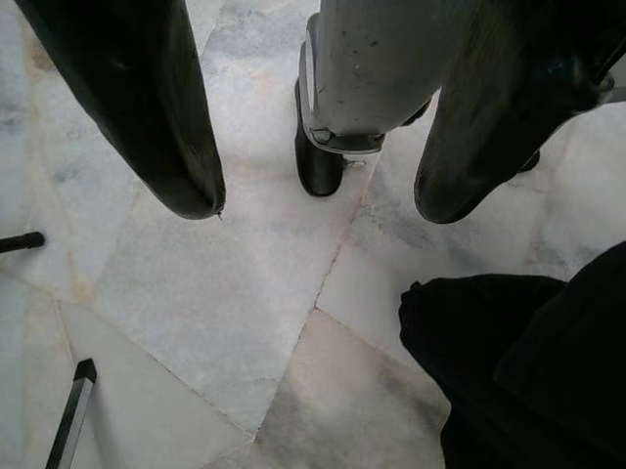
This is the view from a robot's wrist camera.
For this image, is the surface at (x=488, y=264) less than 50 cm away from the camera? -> No
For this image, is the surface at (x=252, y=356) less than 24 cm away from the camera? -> No
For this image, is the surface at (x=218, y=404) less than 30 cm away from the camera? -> No
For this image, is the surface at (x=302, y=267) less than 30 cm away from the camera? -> No
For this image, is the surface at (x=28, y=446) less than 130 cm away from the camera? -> Yes
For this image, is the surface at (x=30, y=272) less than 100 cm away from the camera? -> Yes
